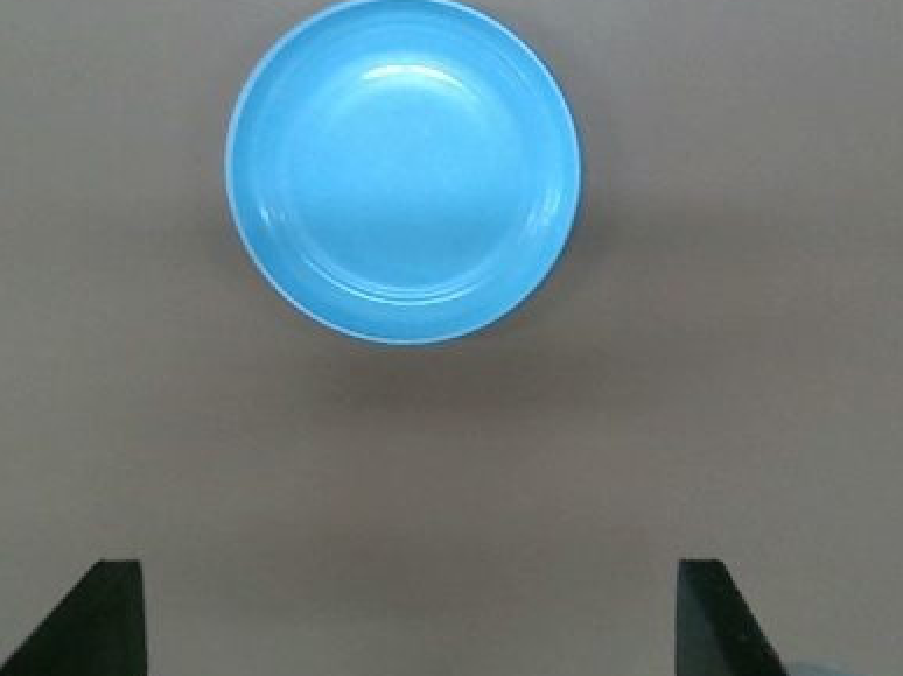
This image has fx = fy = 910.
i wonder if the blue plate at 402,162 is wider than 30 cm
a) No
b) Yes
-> a
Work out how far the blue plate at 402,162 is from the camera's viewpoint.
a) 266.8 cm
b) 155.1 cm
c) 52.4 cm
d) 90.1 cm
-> c
